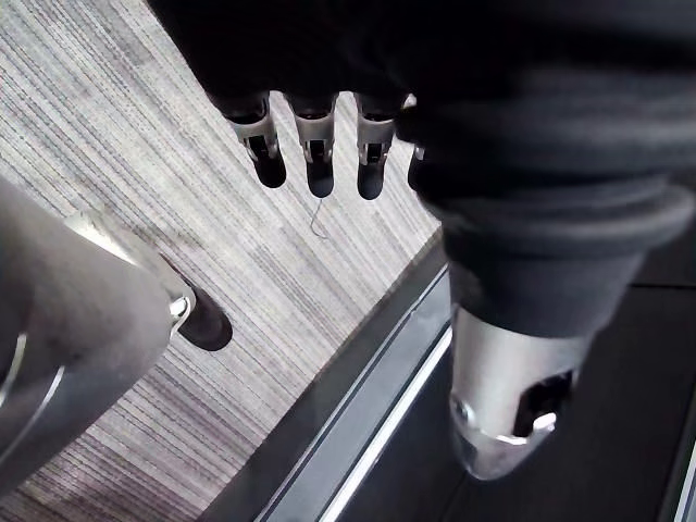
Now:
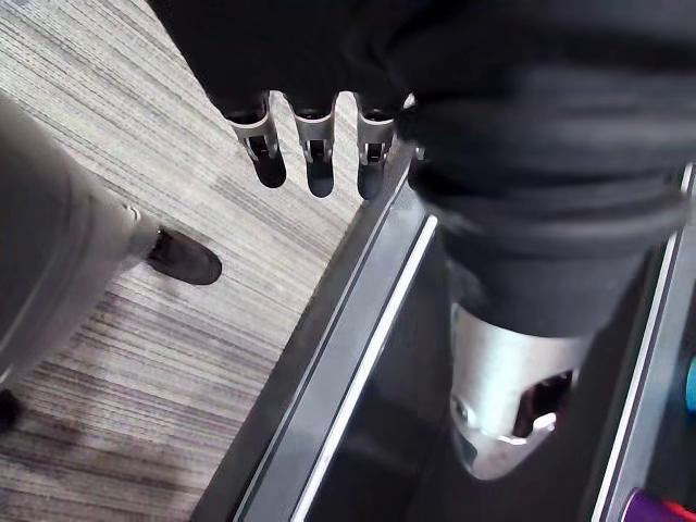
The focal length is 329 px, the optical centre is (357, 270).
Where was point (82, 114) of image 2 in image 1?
[156, 167]
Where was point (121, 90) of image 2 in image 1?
[198, 155]
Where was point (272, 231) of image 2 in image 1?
[292, 306]
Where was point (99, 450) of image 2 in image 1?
[44, 507]
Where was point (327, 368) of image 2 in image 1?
[314, 472]
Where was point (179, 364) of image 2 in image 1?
[159, 428]
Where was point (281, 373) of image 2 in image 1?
[260, 462]
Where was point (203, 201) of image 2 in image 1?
[238, 266]
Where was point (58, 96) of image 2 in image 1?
[141, 147]
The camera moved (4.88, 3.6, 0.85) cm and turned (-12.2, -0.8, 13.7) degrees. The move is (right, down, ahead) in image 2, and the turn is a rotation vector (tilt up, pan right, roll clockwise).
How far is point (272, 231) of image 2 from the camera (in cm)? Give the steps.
Match in image 1: (292, 306)
Lens distortion: small
Without the rotation = (292, 306) rotated by (12.2, 0.8, -13.7) degrees = (299, 250)
Disparity in x = 299 - 272 = 27 px
Pixels from centre = 299 - 357 = -58 px
Depth = (focal length × move right - pixels from centre × move ahead) / disparity = (329 × 4.88 - (-58) × 0.85) / 27 = (1605.52 - (-49.3)) / 27 = 1654.82 / 27 = 61.3 cm
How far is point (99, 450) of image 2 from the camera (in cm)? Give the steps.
Match in image 1: (44, 507)
Lens distortion: too large to triangulate
Estimated depth ≈ 47.7 cm
